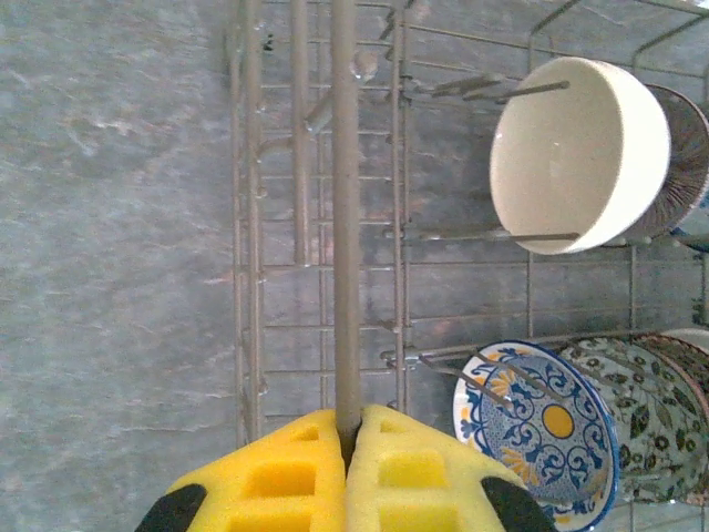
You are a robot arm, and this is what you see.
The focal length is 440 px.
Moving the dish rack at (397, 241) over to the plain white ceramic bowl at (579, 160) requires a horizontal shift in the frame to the right.
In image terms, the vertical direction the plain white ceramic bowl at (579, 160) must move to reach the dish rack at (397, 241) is down.
